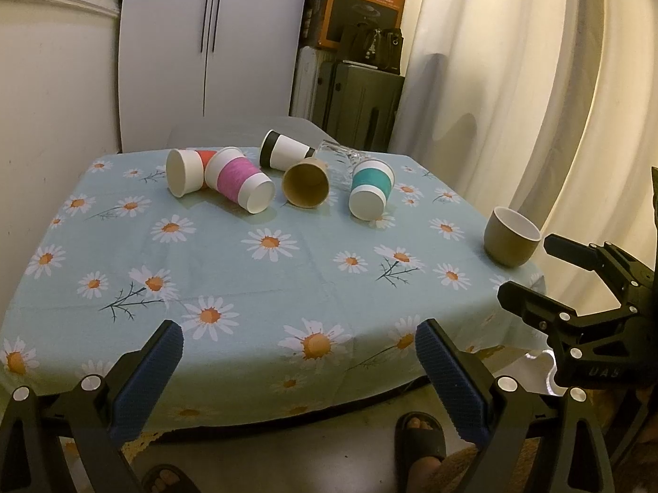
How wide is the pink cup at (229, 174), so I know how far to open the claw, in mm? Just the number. 60
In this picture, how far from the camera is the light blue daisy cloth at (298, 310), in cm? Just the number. 28.2
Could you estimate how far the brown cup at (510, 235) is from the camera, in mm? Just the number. 358
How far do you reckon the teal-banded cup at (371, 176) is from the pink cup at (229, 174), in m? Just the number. 0.210
